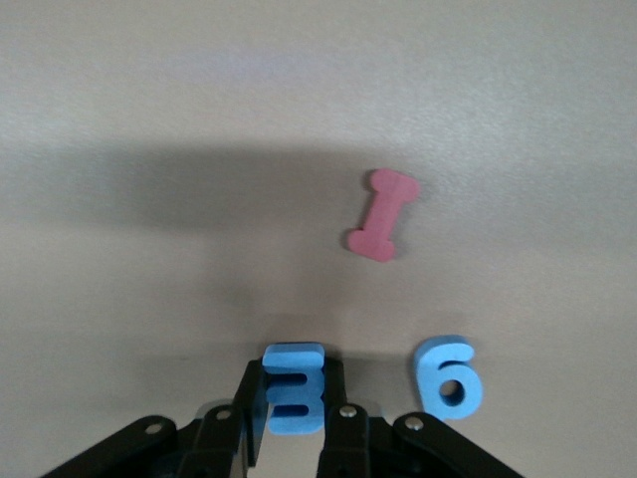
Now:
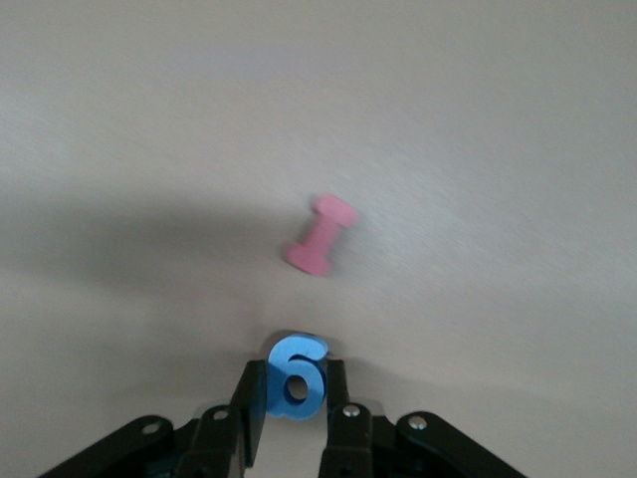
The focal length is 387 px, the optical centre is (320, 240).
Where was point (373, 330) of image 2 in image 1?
[454, 309]
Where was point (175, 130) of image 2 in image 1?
[203, 123]
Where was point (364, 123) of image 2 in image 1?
[417, 72]
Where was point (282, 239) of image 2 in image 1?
[339, 225]
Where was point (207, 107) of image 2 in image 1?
[231, 88]
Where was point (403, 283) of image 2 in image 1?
[484, 253]
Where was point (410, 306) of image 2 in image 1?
[495, 278]
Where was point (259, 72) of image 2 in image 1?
[282, 33]
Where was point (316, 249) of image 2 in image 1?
[379, 232]
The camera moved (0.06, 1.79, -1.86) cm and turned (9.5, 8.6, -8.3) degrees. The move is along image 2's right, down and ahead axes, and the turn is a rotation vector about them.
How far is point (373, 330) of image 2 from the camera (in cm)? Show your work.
Match in image 1: (454, 309)
Lens distortion: small
Without the rotation = (454, 309) rotated by (-9.5, -8.6, 8.3) degrees = (381, 389)
Disparity in y = 389 − 330 = 59 px
Pixels from centre = 389 − 240 = 149 px
Depth = (focal length × move down − pixels from centre × move ahead) ÷ disparity = (387 × 1.79 − 149 × (-1.86)) ÷ 59 = (692.73 − (-277.14)) ÷ 59 = 969.87 ÷ 59 = 16.4 cm
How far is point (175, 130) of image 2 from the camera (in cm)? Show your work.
Match in image 1: (203, 123)
Lens distortion: small
Without the rotation = (203, 123) rotated by (-9.5, -8.6, 8.3) degrees = (157, 166)
Disparity in y = 166 − 130 = 36 px
Pixels from centre = 166 − 240 = -74 px
Depth = (focal length × move down − pixels from centre × move ahead) ÷ disparity = (387 × 1.79 − (-74) × (-1.86)) ÷ 36 = (692.73 − 137.64) ÷ 36 = 555.09 ÷ 36 = 15.4 cm
